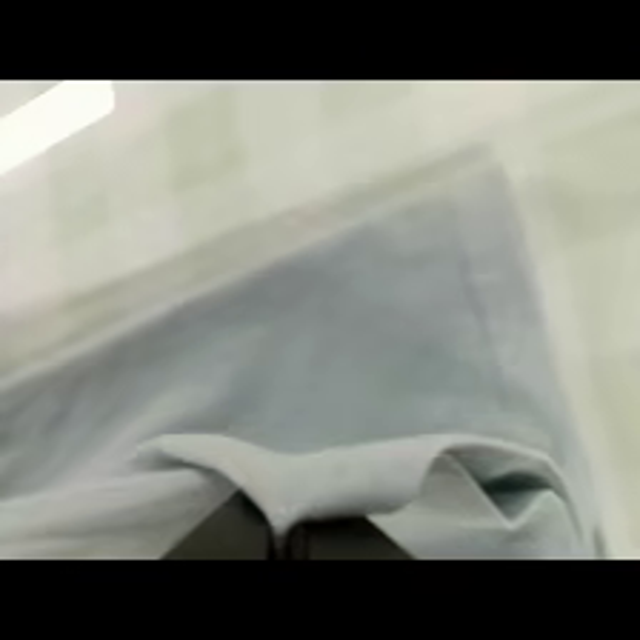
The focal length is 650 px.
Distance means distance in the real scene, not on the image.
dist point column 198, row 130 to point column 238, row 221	2 inches
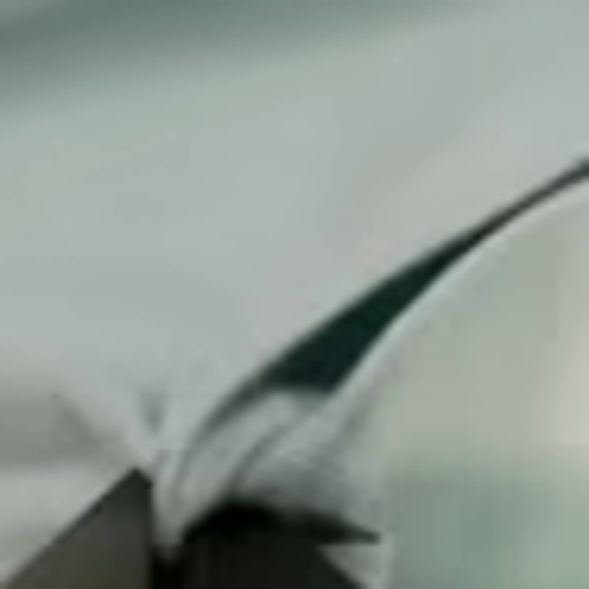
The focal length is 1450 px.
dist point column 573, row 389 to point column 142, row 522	11 inches
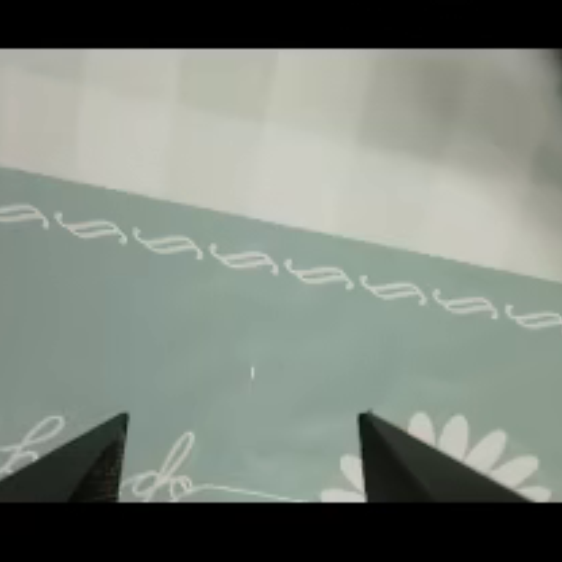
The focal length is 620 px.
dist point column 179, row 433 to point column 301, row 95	7 inches
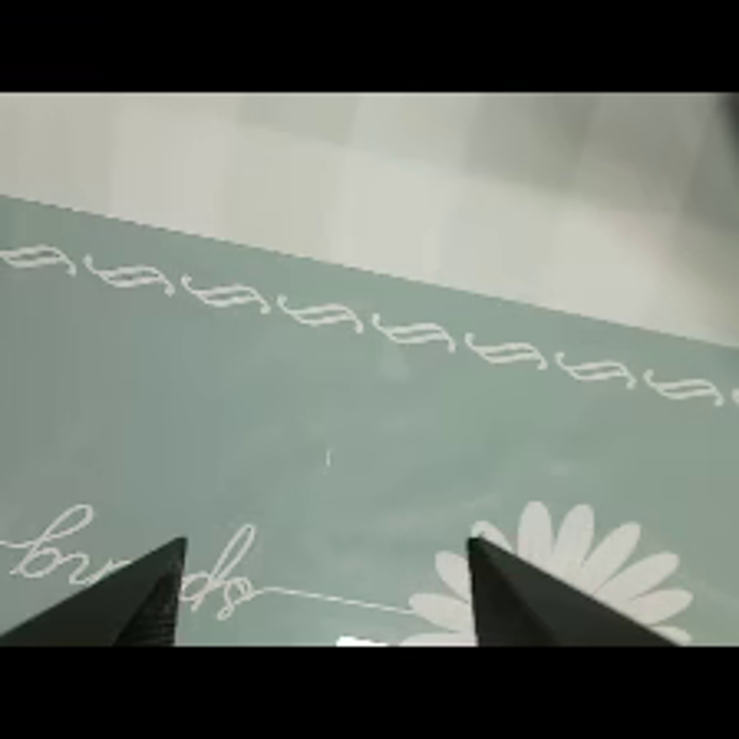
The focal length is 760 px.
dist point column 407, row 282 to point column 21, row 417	6 inches
